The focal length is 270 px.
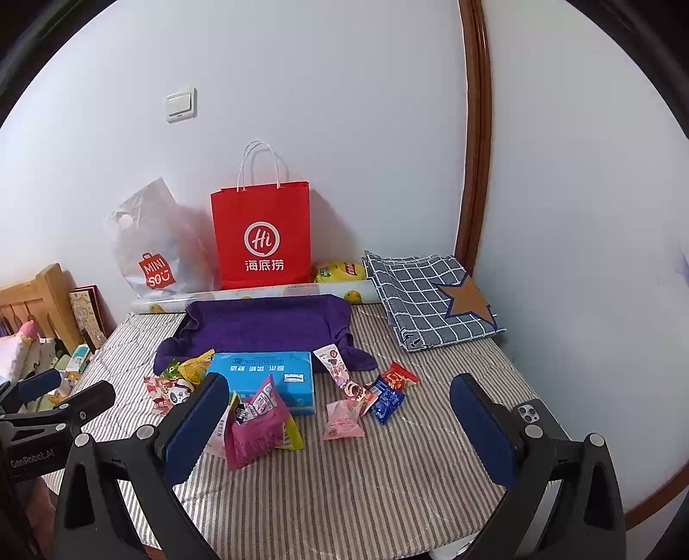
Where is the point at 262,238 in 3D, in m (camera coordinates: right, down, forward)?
(-0.179, -0.140, 0.581)

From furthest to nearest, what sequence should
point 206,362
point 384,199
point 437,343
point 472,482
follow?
point 384,199, point 437,343, point 206,362, point 472,482

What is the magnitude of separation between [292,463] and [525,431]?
297 mm

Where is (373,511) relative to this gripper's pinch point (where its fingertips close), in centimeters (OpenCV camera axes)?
(3.7, 20.3, 9.7)

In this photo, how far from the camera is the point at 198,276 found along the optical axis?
0.589 m

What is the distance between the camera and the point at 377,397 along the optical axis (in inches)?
14.00

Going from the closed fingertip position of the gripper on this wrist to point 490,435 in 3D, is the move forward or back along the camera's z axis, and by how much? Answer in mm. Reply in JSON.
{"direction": "back", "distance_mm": 60}

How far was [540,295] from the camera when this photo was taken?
18.51 inches

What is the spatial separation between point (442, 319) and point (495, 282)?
25.7cm

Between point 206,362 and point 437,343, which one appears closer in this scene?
point 206,362

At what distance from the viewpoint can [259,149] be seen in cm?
56.4

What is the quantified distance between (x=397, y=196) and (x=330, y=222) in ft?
0.653

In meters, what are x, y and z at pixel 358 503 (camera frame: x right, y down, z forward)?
(0.021, 0.233, 0.236)

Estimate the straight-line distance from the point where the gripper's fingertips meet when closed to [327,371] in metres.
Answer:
0.314

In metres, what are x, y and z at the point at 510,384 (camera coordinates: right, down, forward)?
(0.311, 0.155, 0.392)

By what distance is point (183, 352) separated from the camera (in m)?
0.441

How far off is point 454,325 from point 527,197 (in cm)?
35.5

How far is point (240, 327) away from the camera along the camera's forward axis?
1.747 feet

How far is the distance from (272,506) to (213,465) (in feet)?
0.313

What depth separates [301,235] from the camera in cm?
58.5

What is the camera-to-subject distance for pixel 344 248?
0.738 metres

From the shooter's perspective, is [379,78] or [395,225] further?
[395,225]

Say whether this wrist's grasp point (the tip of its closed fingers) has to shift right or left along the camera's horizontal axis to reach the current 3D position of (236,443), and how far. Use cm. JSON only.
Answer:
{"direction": "left", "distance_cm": 12.4}

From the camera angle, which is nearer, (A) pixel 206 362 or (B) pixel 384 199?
(A) pixel 206 362

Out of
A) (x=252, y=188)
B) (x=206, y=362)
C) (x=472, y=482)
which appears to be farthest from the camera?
(x=252, y=188)

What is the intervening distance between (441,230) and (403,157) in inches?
9.94

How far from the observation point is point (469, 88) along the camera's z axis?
1.651ft
